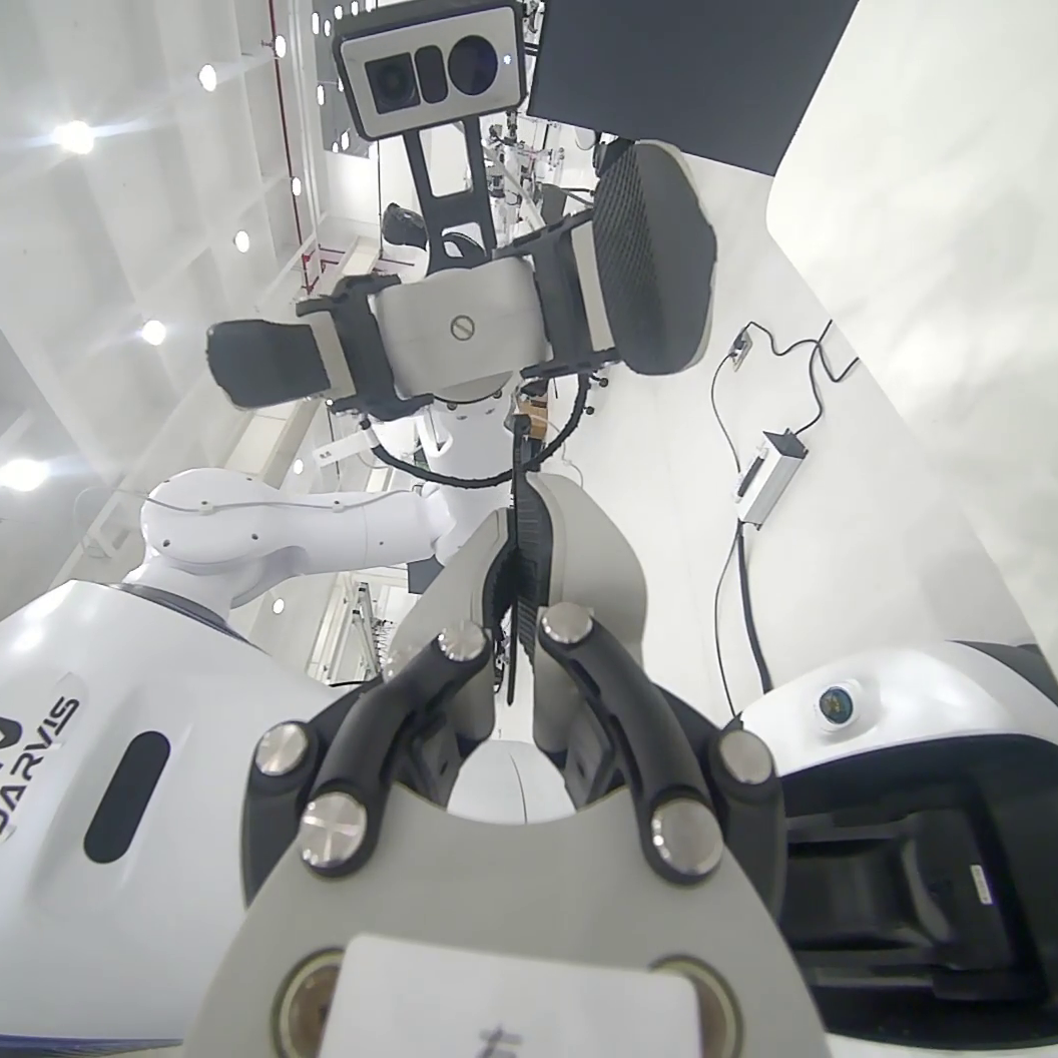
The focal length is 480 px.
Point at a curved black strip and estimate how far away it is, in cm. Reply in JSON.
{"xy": [115, 821], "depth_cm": 24.2}
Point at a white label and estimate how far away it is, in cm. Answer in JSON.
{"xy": [405, 1001], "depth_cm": 4.3}
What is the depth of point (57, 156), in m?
2.663
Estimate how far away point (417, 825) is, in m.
0.058
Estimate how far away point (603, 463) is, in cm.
288.3
